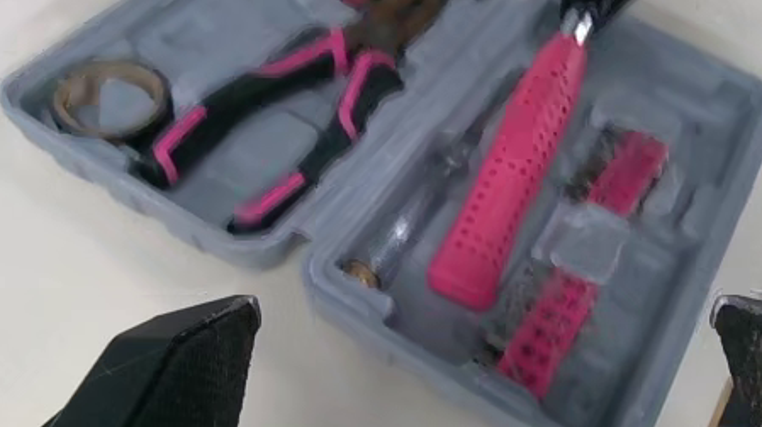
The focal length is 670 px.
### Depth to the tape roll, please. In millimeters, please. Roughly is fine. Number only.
249

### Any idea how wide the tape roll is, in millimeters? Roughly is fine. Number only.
43

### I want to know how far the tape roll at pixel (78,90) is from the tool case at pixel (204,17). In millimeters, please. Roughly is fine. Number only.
62

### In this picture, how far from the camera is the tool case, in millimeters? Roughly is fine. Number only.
281

